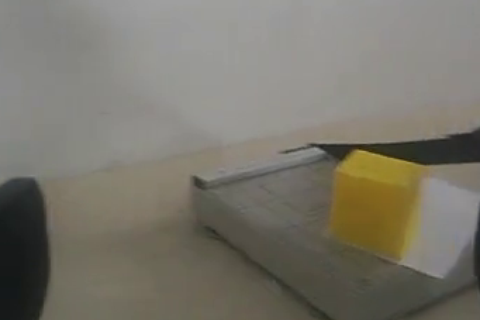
> Report the distance the yellow cube @ (376, 198) lies ahead of the fingertips along the gripper's heading. In centimeters, please. Roughly is fine. Don't use digits.
thirty-eight centimetres
> If I wanted my jaws lined up with the yellow cube @ (376, 198), how far would I slide sideways (centimeters)? Roughly is fine. Don't use digits.
right: nine centimetres
